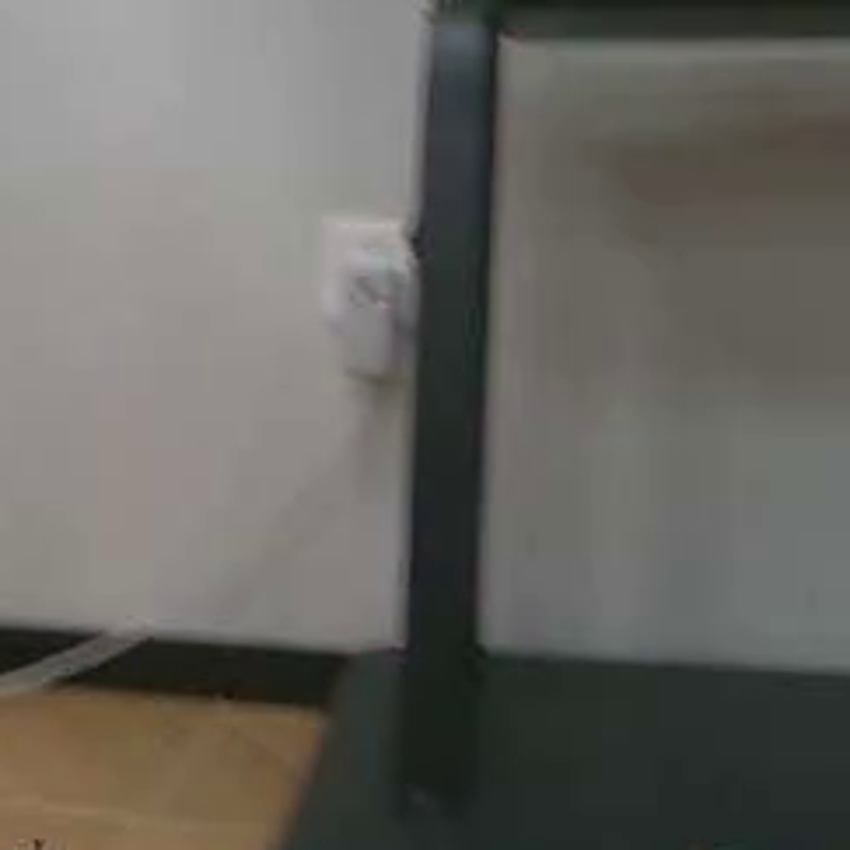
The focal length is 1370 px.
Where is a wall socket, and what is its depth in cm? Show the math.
Pixel: (365, 246)
Endpoints: (369, 218), (369, 376)
Span in the image = 376 - 218 = 158 px
Real span: about 12.9 cm
Distance from the camera = focal length * real span / span in the image = 1370 * 12.9 / 158 = 111.9 cm
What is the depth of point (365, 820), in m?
0.881
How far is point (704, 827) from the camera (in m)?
0.870
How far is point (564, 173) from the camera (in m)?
1.082
